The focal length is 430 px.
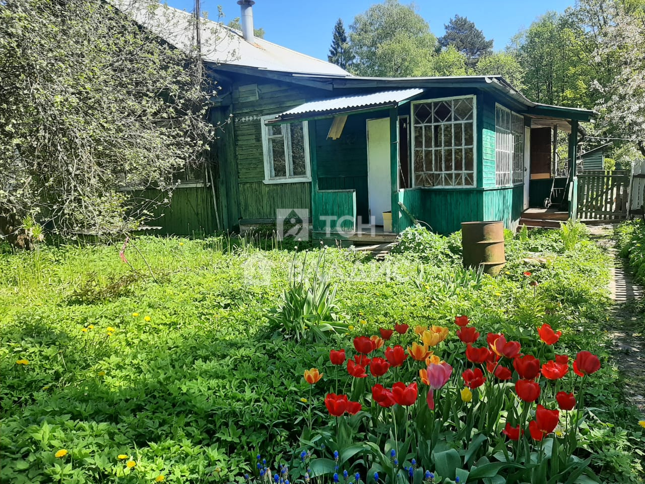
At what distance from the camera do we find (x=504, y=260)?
20.8 feet

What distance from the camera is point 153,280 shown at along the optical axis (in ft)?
20.3

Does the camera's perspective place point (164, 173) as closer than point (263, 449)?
No

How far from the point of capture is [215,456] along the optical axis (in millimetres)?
2160

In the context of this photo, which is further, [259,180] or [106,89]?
[259,180]

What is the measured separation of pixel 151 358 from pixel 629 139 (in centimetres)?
2058

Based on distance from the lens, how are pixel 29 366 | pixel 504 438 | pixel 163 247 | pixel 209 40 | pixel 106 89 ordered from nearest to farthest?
1. pixel 504 438
2. pixel 29 366
3. pixel 106 89
4. pixel 163 247
5. pixel 209 40

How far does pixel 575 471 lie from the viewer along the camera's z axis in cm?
175

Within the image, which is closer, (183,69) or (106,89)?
(106,89)

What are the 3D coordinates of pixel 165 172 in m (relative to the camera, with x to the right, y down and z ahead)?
(-3.23, -1.42, 8.78)

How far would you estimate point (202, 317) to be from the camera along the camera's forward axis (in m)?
4.57

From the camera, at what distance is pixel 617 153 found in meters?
25.7

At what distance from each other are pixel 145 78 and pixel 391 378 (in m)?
7.83

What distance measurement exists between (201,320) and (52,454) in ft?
7.94

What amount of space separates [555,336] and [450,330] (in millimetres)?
1834

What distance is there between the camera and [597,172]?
21.1 m

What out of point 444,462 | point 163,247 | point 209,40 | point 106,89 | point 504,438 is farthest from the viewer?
point 209,40

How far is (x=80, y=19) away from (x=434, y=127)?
6482mm

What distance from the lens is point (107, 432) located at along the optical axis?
2.32 meters

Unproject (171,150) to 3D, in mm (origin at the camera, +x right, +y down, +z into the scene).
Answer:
(-2974, -1787, 8398)

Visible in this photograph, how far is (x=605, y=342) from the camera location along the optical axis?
378cm

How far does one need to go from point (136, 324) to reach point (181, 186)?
311 inches

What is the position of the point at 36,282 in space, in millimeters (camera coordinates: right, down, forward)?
(-3984, 558, 5957)
